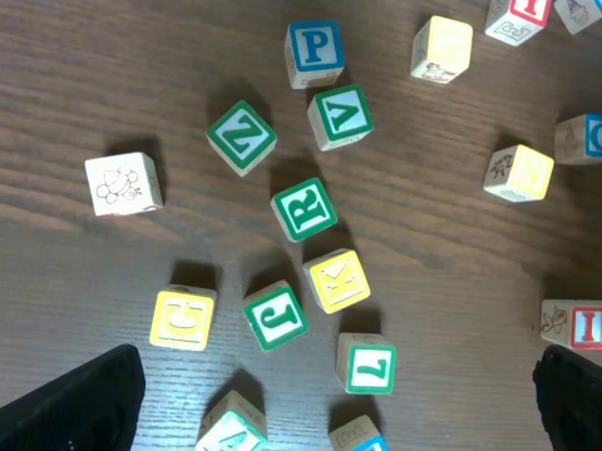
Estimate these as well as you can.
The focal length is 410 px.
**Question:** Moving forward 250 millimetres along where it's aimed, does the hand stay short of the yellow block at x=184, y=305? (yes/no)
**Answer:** no

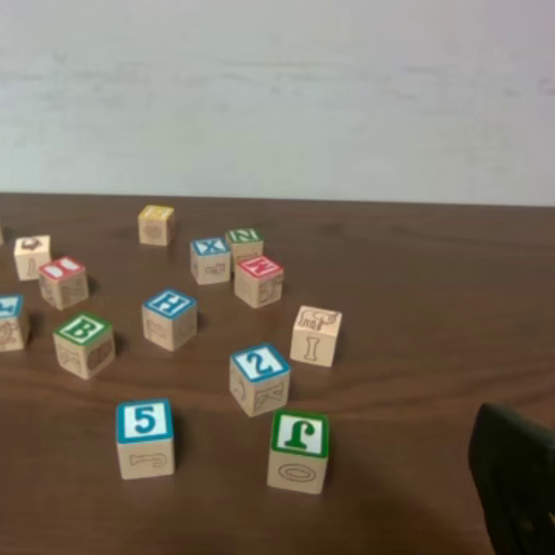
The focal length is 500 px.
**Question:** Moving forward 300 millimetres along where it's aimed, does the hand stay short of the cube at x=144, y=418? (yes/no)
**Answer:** no

